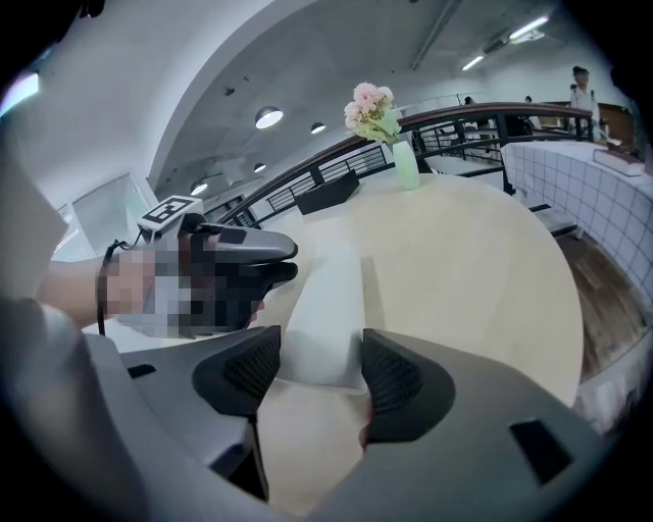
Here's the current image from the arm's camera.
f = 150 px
Q: please estimate depth for the surface at (x=293, y=184)
(Unit: millimetres) Digits only.
A: 5887
Q: Distance of the surface at (x=224, y=300) from the lens in millimetres? Digits only.
A: 136
Q: What's the distance between the surface at (x=293, y=184) and the surface at (x=221, y=236) in millimetres? Digits only.
A: 6530
